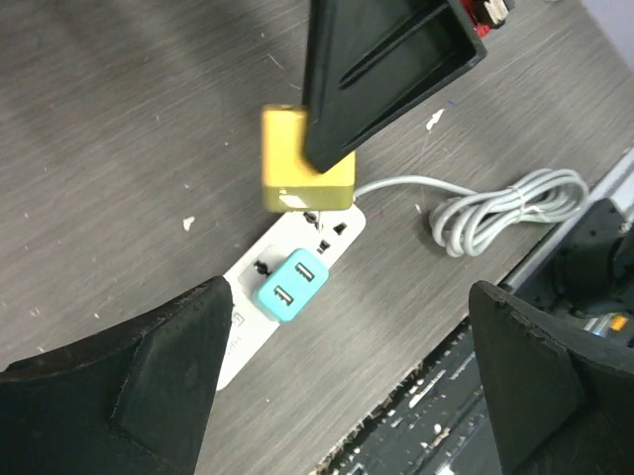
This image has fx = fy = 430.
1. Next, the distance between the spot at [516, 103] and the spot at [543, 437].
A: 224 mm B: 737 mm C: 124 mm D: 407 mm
D
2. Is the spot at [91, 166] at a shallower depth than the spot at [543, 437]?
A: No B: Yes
A
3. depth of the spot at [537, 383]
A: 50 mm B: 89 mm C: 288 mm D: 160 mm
B
